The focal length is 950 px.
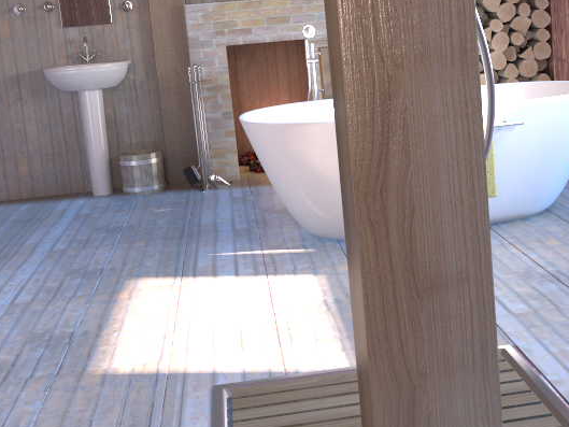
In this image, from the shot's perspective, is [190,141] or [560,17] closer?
[560,17]

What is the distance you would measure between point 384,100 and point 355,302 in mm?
457

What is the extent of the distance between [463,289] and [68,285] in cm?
310

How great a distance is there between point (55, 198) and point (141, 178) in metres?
0.70

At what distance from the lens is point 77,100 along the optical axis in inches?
279

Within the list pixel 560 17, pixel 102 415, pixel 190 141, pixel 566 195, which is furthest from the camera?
pixel 190 141

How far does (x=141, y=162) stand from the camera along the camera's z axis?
6.80 metres

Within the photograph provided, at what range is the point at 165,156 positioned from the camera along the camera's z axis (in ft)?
23.7

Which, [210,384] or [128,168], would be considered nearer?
[210,384]

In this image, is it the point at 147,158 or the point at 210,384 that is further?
the point at 147,158

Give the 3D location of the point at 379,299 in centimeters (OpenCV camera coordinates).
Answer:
(18, 16, 182)

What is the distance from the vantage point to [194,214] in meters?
5.97

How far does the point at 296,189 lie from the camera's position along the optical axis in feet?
15.7

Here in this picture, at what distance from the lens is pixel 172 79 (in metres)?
7.01

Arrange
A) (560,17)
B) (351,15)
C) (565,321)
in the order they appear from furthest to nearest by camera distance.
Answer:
(560,17)
(565,321)
(351,15)

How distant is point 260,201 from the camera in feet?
20.2

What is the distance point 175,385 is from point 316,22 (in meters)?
4.20

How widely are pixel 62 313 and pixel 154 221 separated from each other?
1777mm

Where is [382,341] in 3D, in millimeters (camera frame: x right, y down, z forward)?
(188, 245, 1838)

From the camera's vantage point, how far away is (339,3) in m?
1.71

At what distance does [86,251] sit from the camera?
5286 mm

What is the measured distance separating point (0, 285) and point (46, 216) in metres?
1.69

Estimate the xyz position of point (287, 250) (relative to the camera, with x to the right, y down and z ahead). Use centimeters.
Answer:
(2, 18, 484)
